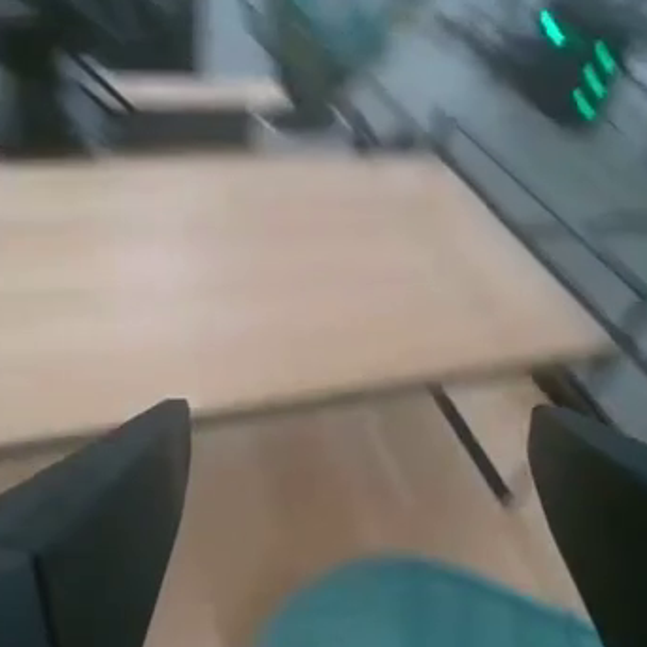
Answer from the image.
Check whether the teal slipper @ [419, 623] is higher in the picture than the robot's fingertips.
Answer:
no
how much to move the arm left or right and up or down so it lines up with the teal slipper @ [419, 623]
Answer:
right by 5.1 cm / down by 20.3 cm
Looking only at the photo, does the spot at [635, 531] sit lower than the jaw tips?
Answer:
yes
